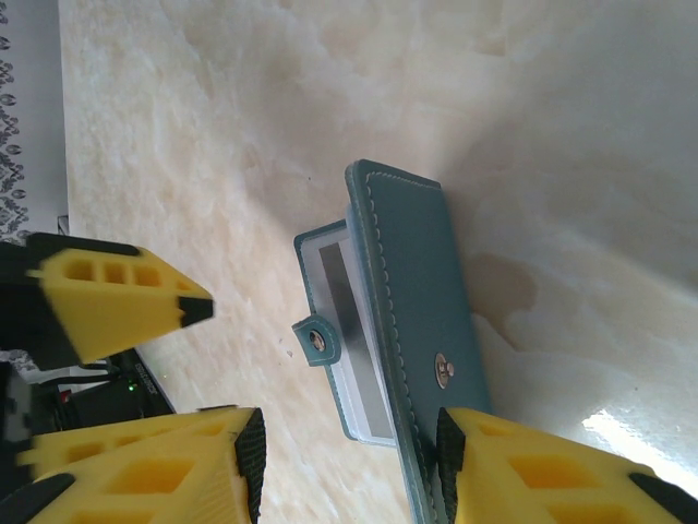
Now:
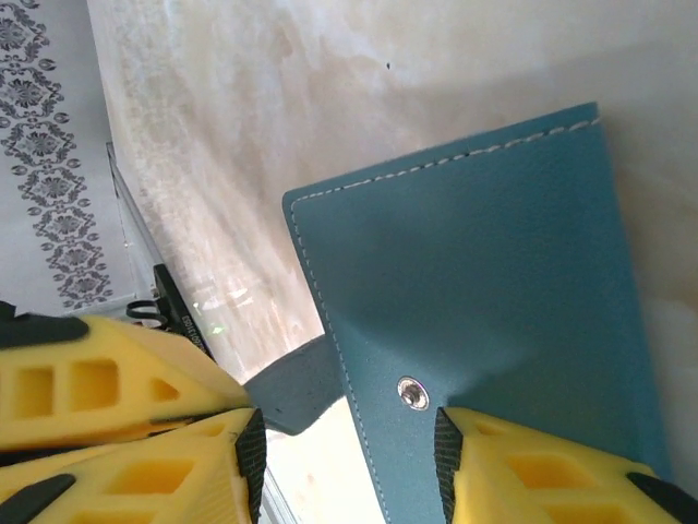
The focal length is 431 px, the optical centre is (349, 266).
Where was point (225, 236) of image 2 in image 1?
hidden
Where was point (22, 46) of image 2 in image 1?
out of view
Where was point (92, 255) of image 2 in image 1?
hidden
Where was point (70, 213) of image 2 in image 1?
hidden
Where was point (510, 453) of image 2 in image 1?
on the gripper
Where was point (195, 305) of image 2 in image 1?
[146, 351]
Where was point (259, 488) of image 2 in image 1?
on the gripper
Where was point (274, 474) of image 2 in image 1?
hidden
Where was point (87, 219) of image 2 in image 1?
hidden
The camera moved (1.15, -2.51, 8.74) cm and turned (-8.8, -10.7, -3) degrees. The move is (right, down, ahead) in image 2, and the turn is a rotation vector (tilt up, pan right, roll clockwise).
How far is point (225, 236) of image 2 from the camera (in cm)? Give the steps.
Match in image 1: hidden, so can't triangulate
Depth ≈ 23.9 cm
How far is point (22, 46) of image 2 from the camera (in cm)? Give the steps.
Match in image 1: out of view, so can't triangulate
Depth ≈ 42.5 cm
